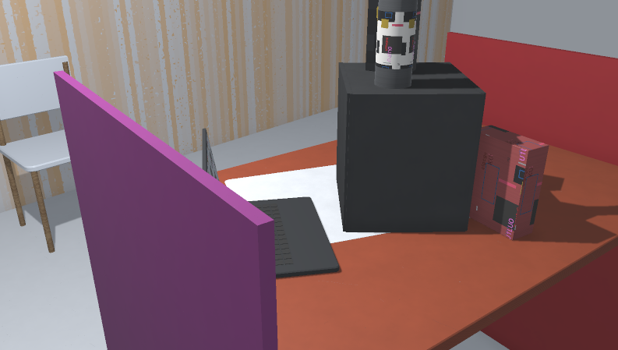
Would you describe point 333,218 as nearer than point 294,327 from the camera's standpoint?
No

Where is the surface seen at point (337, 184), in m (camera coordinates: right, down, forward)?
(0.074, 0.025, 1.408)

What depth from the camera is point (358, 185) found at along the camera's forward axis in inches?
44.67

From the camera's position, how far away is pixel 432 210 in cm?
115.9

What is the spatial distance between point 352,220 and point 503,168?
1.092 feet

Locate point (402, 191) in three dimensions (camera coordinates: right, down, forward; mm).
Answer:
(198, 35, 1140)

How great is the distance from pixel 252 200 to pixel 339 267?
1.162 feet

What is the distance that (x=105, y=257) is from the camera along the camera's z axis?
1.19 m

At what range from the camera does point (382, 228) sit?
1176 mm

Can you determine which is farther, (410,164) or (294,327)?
(410,164)

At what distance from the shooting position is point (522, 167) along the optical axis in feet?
3.56

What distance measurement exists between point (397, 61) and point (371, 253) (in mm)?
390

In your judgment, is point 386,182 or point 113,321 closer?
point 386,182

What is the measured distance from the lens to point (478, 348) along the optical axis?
200.9 cm

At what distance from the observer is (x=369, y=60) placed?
1.23m

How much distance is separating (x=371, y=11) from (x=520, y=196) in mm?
508

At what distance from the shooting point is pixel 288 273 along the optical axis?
1.02 m
